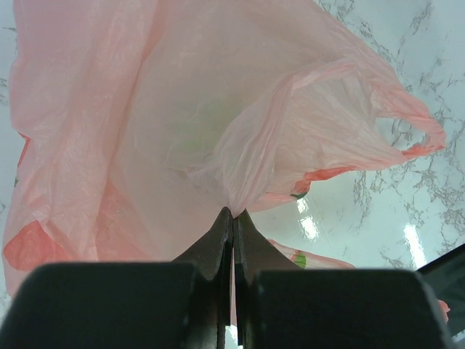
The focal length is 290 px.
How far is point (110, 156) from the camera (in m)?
0.267
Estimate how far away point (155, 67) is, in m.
0.262
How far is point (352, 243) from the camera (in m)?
0.357
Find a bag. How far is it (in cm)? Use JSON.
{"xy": [162, 113], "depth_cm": 27.2}
